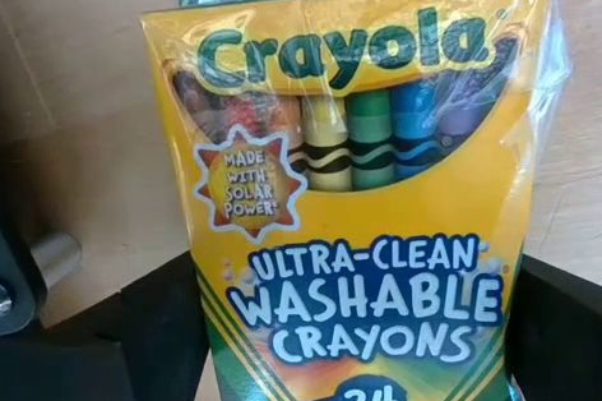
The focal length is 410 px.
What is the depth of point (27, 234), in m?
0.112
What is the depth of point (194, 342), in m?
0.085
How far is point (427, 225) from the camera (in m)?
0.076
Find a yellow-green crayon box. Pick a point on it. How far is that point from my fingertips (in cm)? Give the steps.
Where the fingertips would meet: pixel (347, 263), depth ≈ 11.0 cm
Yellow-green crayon box: pixel (359, 212), depth ≈ 7.6 cm
Ahead = object depth - fingertip depth = 7.6 - 11.0 = -3.4 cm
Right of the fingertips ≈ -0.1 cm
Down from the fingertips ≈ -1.5 cm
Distance = sqrt(ahead^2 + right^2 + down^2) = sqrt((-3.4)^2 + (-0.1)^2 + (-1.5)^2) = 3.7 cm
